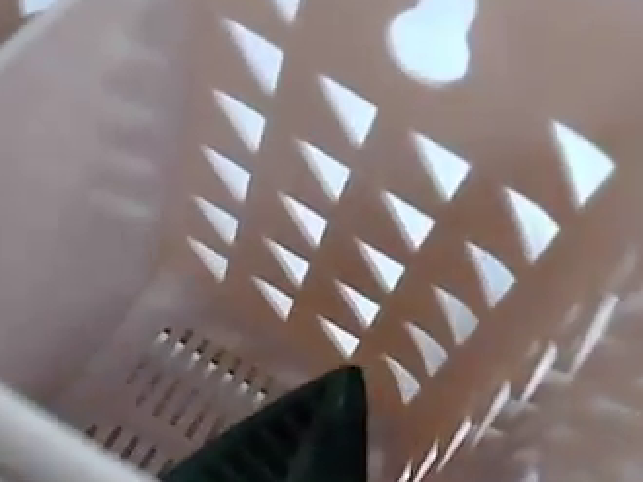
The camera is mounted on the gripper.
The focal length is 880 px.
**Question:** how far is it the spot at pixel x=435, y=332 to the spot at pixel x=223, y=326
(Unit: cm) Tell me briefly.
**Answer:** It comes to 5.6 centimeters.

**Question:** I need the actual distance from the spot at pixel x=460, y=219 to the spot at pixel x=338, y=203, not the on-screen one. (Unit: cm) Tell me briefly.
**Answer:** That's roughly 2.8 centimeters.

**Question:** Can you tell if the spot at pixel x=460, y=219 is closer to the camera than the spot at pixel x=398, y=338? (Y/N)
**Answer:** Y.

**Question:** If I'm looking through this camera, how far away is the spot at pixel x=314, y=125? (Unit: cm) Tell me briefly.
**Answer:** Somewhere near 16.7 centimeters.

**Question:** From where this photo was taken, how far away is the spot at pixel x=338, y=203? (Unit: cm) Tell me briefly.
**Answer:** Depth: 17.6 centimeters.

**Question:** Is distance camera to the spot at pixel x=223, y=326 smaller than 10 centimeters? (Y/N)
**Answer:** N.

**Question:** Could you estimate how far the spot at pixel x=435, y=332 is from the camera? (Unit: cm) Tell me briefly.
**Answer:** It's roughly 17.6 centimeters from the lens.

